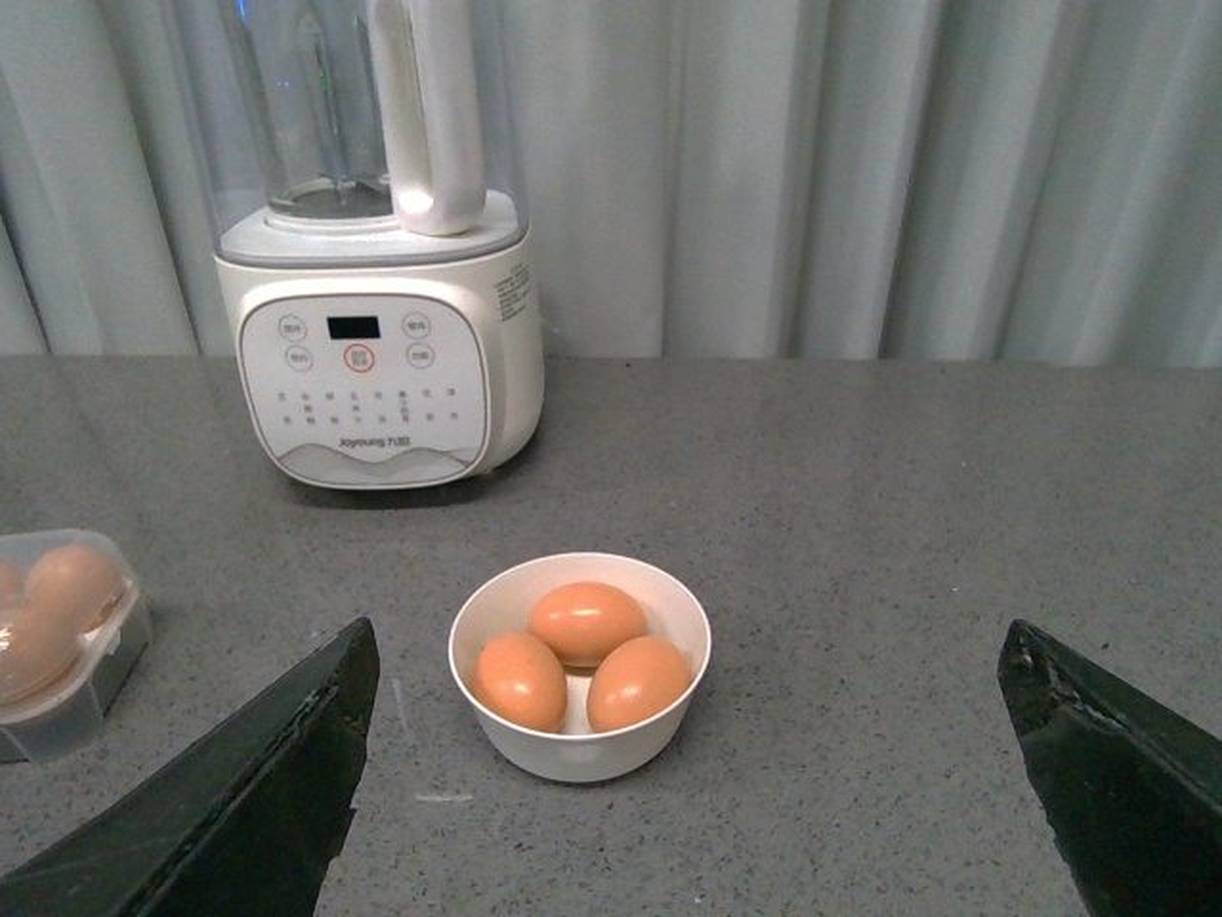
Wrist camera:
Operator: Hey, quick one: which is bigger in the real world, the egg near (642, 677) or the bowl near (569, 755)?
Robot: the bowl
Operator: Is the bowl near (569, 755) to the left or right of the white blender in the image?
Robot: right
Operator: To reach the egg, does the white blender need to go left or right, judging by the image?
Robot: right
